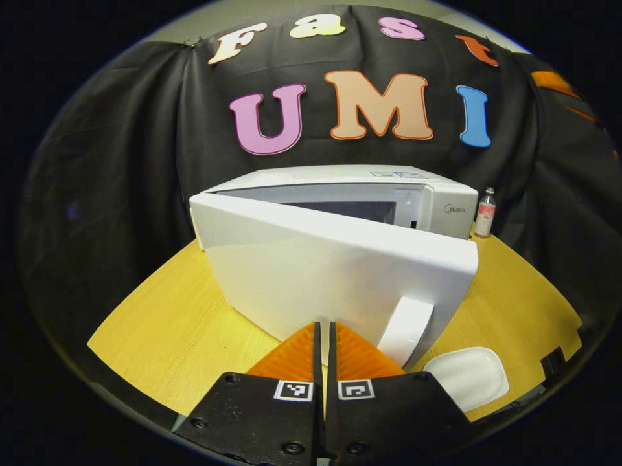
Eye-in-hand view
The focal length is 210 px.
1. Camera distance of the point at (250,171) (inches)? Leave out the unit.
28.3
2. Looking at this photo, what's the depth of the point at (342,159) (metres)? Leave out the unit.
0.627
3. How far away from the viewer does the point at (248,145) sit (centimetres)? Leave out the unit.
67.4
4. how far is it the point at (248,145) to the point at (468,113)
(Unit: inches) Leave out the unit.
32.0
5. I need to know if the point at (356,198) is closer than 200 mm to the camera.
Nope.
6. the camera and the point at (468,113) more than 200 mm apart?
Yep.
